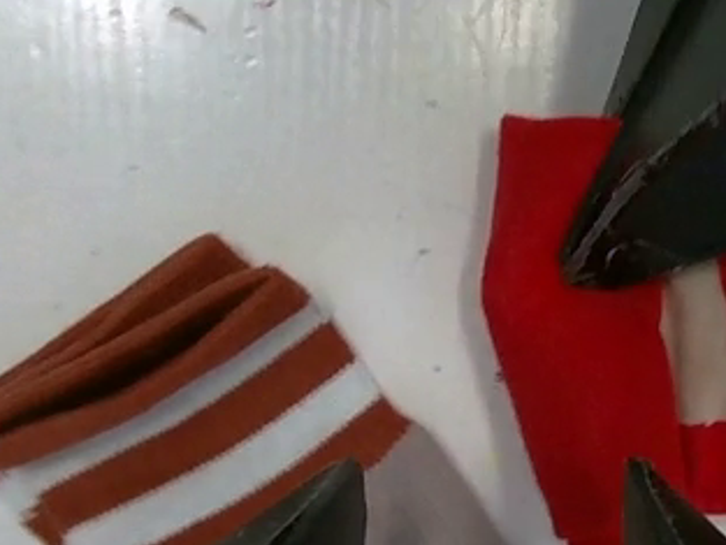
Is the spot at pixel [349, 469] or is the spot at pixel [49, 221] the farther one from the camera?
spot at pixel [49, 221]
depth of the spot at pixel [632, 383]
In millimetres, please.
178
distance camera the spot at pixel [485, 119]
In millimetres, please.
188
For this image, determine the depth of the spot at pixel [444, 5]. In millimetres, please.
186
Give the depth of the spot at pixel [337, 249] relative to the camera. In millimetres, please.
190
Let me check the distance from the spot at pixel [337, 249] to the spot at pixel [485, 119]. In millimetres, please.
40
